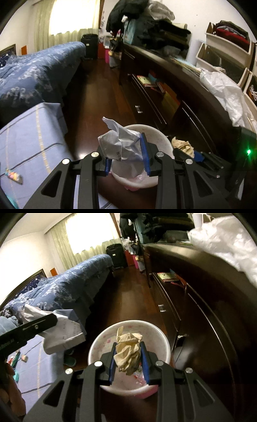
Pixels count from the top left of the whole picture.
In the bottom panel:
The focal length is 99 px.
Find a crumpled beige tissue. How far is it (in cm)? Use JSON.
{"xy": [128, 353], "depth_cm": 9.1}
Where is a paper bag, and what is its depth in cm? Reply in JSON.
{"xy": [64, 335], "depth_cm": 12.8}
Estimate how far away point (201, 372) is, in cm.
18.9
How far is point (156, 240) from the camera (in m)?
0.438
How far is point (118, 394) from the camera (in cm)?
16.8
